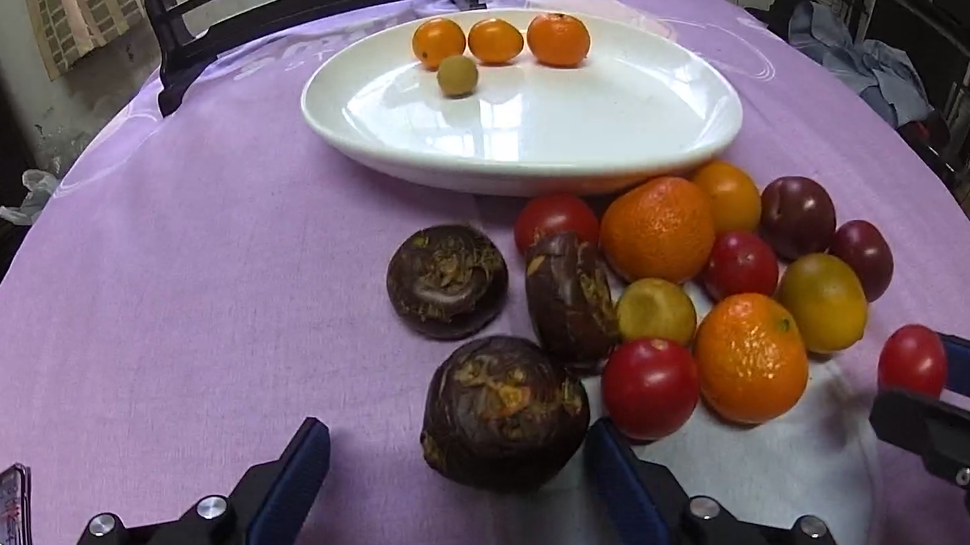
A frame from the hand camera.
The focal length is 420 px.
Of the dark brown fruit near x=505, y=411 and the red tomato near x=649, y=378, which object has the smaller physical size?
the red tomato

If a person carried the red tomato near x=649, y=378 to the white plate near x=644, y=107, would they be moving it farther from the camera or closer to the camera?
farther

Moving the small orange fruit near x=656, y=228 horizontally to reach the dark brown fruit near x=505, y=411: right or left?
left

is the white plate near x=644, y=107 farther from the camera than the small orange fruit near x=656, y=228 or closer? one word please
farther

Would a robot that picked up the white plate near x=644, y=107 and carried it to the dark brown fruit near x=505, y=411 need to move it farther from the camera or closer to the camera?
closer

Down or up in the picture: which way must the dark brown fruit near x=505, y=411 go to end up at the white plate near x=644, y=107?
up

